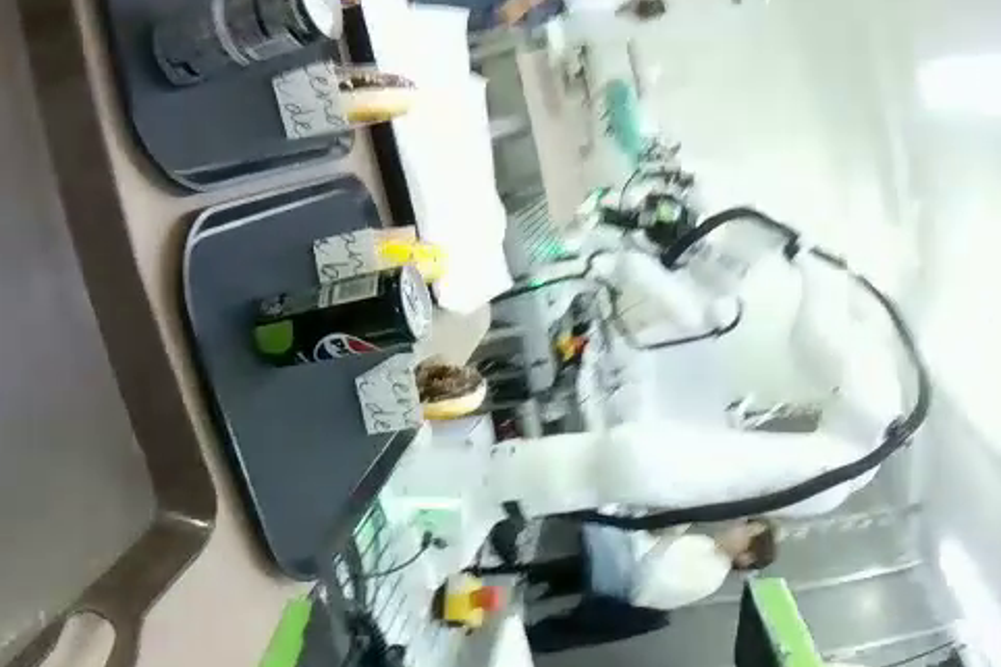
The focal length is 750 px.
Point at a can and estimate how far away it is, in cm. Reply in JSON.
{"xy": [368, 312], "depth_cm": 47.2}
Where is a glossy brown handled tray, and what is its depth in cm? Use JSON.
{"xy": [13, 476], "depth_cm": 27.5}
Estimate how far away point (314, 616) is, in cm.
12.4
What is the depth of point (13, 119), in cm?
28.8
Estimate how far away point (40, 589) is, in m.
0.279
